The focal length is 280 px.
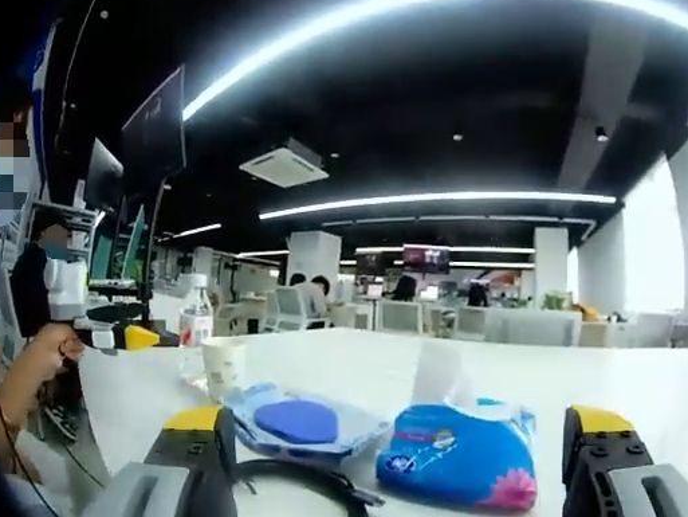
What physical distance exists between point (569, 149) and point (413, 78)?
2.028 metres

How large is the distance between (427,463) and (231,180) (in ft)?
16.182

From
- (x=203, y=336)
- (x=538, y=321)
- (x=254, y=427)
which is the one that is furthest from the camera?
(x=538, y=321)

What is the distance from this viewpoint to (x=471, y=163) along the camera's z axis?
3320 mm

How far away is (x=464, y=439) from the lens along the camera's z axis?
0.171 metres

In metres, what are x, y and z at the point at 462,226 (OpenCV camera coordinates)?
(1.996, -0.581, 4.550)

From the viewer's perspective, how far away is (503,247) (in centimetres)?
434.7

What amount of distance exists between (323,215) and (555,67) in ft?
13.724

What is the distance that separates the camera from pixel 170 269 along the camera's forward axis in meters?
5.007

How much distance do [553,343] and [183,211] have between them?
617.5 cm

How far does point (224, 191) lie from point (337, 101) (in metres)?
3.046

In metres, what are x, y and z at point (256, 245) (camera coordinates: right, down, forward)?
(-1.638, -0.270, 5.152)

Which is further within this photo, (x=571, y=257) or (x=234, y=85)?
(x=571, y=257)

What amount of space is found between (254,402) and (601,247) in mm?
4546

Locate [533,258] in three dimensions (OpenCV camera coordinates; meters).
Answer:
(3.228, -0.063, 4.122)

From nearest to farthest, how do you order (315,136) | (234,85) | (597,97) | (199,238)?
1. (597,97)
2. (234,85)
3. (315,136)
4. (199,238)

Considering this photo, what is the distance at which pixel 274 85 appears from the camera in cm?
242.6

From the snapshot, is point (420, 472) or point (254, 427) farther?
point (254, 427)

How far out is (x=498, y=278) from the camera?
14.342 ft

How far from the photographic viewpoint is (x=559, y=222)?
3.877m

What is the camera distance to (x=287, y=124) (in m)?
3.071

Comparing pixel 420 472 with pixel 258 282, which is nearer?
pixel 420 472

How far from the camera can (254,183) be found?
452.1 cm
